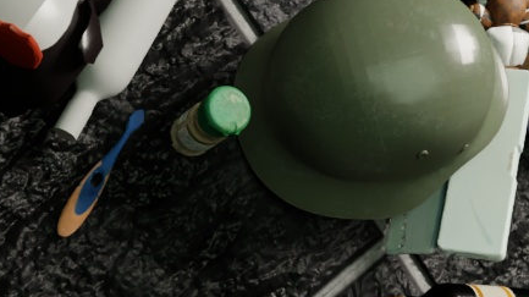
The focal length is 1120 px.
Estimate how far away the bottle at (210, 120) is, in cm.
99.5
